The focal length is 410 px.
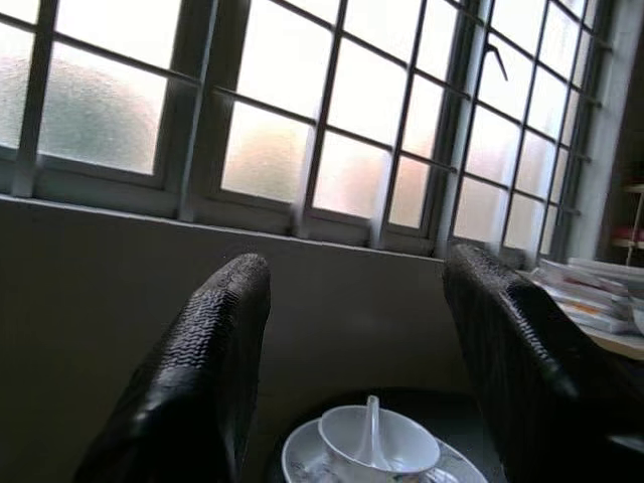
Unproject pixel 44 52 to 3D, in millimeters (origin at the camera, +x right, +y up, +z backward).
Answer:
(-329, 219, -489)

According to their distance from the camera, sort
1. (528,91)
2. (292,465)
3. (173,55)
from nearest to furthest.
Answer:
(292,465)
(173,55)
(528,91)

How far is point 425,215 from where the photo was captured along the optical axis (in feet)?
3.065

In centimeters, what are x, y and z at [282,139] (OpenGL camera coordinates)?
(-6.6, 16.7, -70.2)

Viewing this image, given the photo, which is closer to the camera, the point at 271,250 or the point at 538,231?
the point at 271,250

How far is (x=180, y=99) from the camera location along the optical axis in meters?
0.591

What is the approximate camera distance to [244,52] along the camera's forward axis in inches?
25.15

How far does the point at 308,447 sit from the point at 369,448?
7.3 centimetres

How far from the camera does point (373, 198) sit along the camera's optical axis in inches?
32.54

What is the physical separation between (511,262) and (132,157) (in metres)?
0.985

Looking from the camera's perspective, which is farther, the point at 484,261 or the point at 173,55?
the point at 173,55

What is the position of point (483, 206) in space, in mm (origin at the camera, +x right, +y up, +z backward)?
(413, 75, -1035)

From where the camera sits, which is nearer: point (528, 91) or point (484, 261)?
point (484, 261)

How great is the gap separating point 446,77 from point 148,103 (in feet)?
2.132

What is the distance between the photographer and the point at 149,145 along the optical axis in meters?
0.588

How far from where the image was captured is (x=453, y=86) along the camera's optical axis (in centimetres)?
92.6

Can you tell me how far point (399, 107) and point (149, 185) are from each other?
49.4 cm

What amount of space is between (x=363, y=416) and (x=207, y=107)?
1.551 feet

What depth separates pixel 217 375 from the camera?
2.38 inches

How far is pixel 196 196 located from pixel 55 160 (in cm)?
18.0

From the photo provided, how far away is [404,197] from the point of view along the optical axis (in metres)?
0.901

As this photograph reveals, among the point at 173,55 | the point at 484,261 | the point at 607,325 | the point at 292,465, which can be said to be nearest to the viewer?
the point at 484,261

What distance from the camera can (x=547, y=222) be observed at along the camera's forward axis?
1.208 meters
